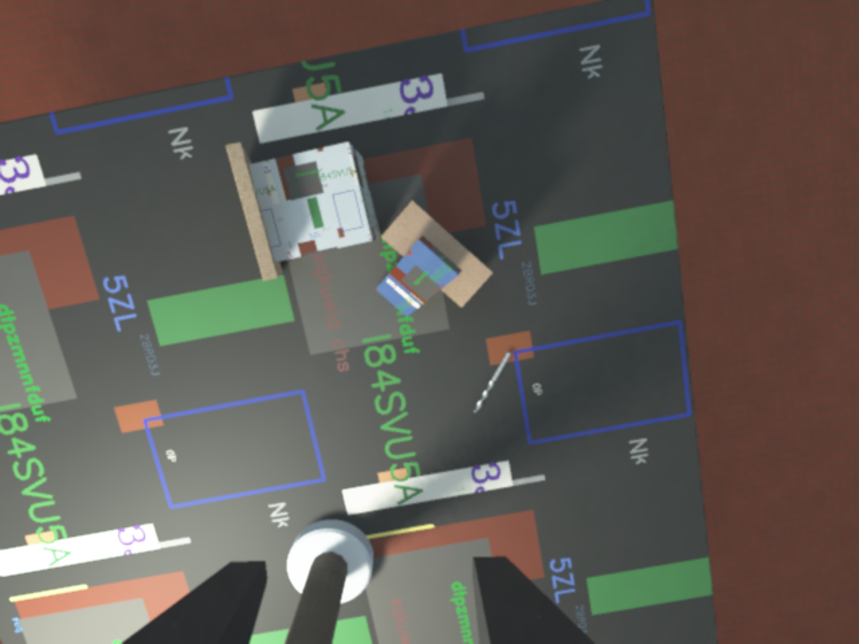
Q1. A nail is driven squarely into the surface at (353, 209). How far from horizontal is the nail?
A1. 90°

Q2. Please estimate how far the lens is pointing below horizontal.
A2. 80°

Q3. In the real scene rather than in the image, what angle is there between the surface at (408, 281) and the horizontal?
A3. 56°

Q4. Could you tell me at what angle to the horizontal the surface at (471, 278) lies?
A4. 0°

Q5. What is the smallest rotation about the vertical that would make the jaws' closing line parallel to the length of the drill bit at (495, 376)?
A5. 62°

